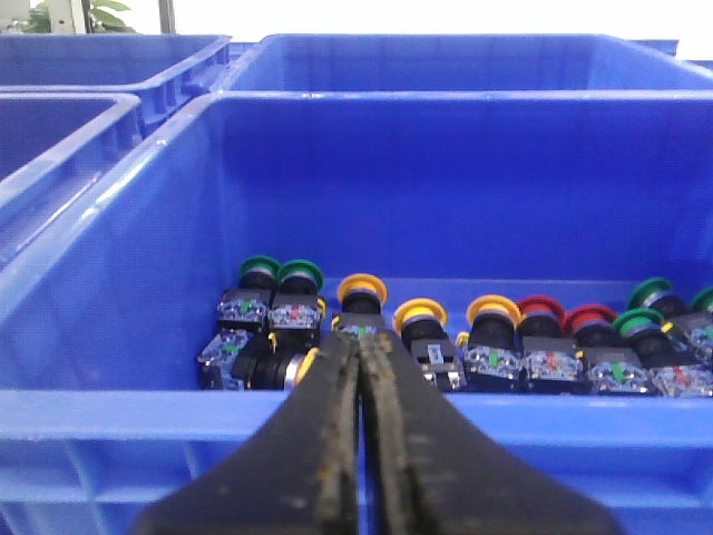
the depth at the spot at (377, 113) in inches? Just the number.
15.9

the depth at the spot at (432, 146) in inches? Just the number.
16.3

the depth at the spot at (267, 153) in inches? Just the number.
16.4

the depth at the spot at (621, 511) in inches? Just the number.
6.0

